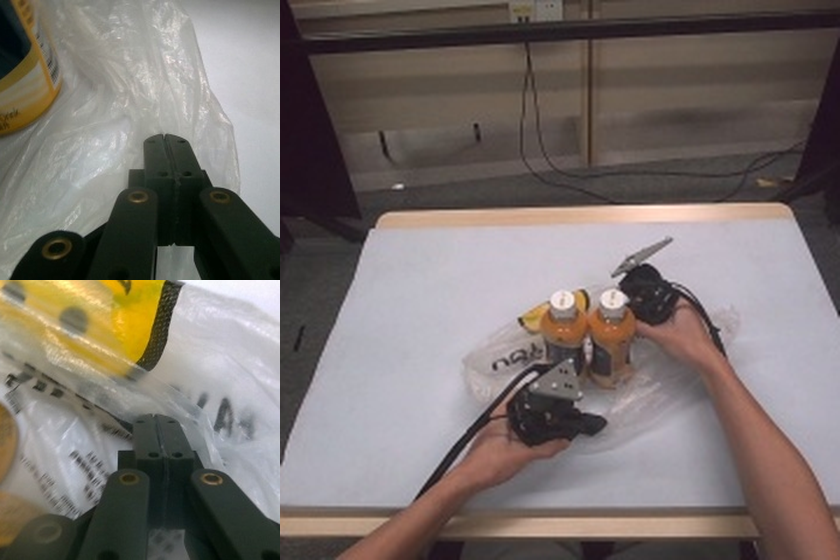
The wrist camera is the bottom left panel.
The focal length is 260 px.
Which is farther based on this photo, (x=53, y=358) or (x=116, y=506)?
(x=53, y=358)

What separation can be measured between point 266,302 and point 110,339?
8.3 centimetres

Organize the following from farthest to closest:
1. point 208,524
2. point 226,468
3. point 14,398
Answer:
point 14,398
point 226,468
point 208,524

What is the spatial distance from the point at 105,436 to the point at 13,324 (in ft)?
0.257

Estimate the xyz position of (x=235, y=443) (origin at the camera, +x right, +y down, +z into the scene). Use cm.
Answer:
(3.6, 0.9, 9.9)

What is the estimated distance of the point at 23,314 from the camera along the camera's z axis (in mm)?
130

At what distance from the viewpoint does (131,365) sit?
12.1cm

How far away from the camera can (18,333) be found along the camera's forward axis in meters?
0.128

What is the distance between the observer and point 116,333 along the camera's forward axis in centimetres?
12.9

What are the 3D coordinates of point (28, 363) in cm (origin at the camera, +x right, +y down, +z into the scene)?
(-5.4, -2.7, 12.4)

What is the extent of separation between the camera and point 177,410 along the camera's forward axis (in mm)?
112

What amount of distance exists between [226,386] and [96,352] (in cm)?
6.1

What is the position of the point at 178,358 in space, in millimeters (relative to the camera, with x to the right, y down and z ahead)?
(17, -28, 119)

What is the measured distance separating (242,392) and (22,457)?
0.091m

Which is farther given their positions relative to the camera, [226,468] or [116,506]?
[226,468]

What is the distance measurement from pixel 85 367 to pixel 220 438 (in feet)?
0.220

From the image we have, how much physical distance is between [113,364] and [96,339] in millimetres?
18

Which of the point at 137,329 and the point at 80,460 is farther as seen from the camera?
the point at 137,329

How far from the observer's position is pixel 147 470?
81mm

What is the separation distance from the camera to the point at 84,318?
0.133 m

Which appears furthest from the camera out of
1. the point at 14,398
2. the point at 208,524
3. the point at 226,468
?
the point at 14,398

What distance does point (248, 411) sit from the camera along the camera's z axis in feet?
0.339

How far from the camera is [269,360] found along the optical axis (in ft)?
0.352
